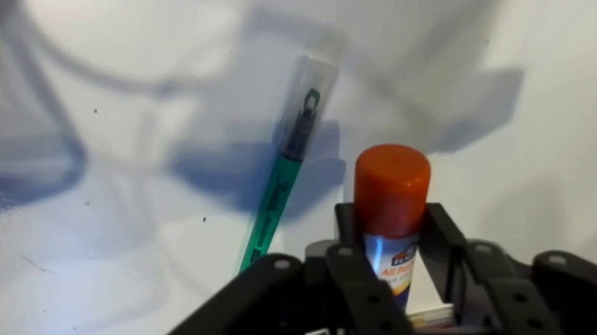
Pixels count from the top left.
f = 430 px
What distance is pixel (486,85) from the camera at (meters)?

It's roughly 0.205 meters from the lens.

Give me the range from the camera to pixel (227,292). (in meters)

Pixel (227,292) sits about 0.108 meters away.

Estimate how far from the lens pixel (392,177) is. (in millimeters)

Around 145 millimeters.

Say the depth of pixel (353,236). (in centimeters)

About 13.9 centimeters.

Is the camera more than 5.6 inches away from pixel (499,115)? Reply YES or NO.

YES.

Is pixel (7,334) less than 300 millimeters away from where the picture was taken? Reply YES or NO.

YES.

